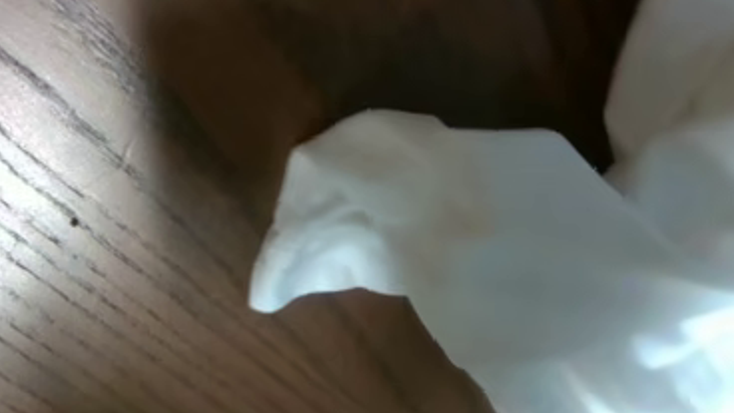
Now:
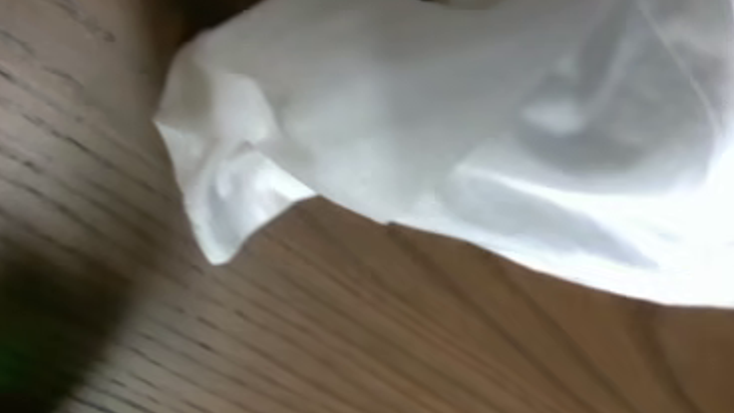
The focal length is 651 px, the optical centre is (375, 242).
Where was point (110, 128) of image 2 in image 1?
[301, 360]
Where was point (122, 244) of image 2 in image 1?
out of view
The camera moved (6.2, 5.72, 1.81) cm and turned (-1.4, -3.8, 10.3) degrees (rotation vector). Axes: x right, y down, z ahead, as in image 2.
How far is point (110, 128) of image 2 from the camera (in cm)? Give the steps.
Match in image 1: (301, 360)
Lens distortion: small
Corrected for the turn = (301, 360) rotated by (1.4, 3.8, -10.3) degrees = (365, 351)
Shift in x = 365 - 110 = 255 px
Pixels from centre = 365 - 375 = -10 px
Depth = (focal length * move right - pixels from centre * move ahead) / shift = (651 * 6.2 - (-10) * 1.81) / 255 = (4036.2 - (-18.1)) / 255 = 4054.3 / 255 = 15.9 cm
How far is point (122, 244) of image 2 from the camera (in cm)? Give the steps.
Match in image 1: out of view, so can't triangulate
Estimated depth ~ 17.0 cm
